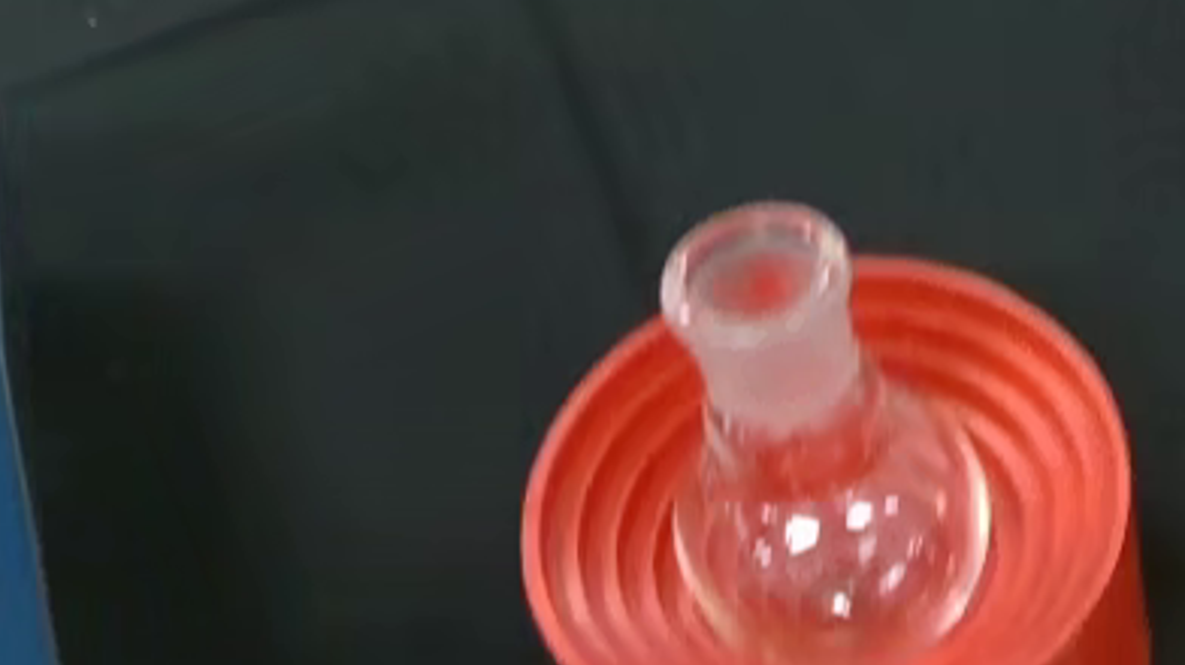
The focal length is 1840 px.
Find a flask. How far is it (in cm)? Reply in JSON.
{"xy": [811, 503], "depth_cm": 27.4}
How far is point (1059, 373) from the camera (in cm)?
29.3
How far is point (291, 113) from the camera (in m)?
0.460
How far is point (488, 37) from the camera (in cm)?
46.7
